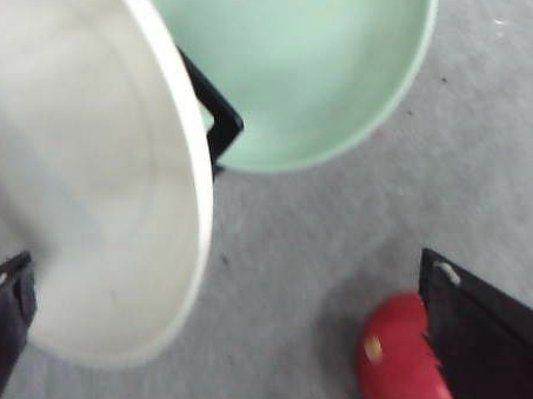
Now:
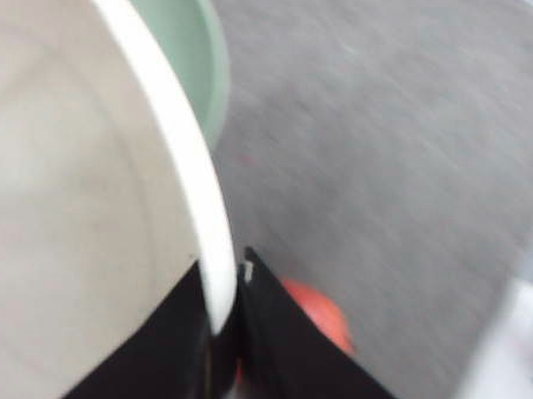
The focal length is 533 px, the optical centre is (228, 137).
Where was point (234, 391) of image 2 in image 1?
moved
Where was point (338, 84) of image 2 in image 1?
[483, 60]
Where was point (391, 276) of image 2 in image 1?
[524, 290]
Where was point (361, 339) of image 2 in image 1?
hidden
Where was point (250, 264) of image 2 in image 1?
on the gripper
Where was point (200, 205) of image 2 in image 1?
moved
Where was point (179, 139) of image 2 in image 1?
moved
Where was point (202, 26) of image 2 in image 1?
out of view
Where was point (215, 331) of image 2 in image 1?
on the gripper
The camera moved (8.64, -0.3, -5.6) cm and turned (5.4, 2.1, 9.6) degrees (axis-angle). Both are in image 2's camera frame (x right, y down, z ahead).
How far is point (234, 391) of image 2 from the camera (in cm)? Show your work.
Same point in image 1: it moved, so can't triangulate
Estimated depth ≈ 11.0 cm
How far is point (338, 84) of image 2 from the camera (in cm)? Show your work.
Same point in image 1: (483, 60)
Lens distortion: small
Without the rotation = (483, 60) rotated by (-5.4, -2.1, -9.6) degrees = (445, 73)
Parallax in x = 445 - 338 = 107 px
Pixels from centre = 445 - 228 = 217 px
Depth = (focal length · move right - pixels from centre · move ahead) / parallax = (533 · 8.64 - 217 · (-5.6)) / 107 = (4605.12 - (-1215.2)) / 107 = 5820.32 / 107 = 54.4 cm
